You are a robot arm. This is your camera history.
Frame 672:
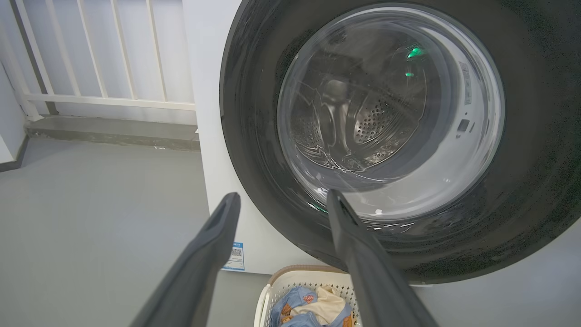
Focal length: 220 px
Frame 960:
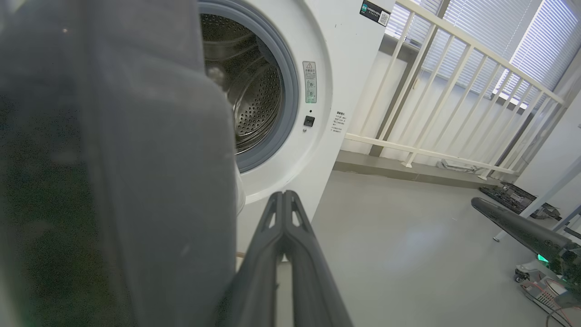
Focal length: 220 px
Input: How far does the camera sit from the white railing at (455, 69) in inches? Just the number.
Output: 49.9
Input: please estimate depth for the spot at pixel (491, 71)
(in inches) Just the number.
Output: 50.8
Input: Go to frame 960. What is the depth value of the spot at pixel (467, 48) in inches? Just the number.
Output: 46.0
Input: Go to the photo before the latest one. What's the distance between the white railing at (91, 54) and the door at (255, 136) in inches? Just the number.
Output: 47.8
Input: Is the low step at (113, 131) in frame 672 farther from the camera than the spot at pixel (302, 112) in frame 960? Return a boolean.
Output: True
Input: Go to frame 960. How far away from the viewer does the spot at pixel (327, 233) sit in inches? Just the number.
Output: 33.4
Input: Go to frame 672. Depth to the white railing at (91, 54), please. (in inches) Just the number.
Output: 41.7
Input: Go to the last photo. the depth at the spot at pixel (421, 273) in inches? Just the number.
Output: 30.9
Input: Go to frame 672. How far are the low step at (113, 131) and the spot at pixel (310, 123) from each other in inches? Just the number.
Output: 50.8
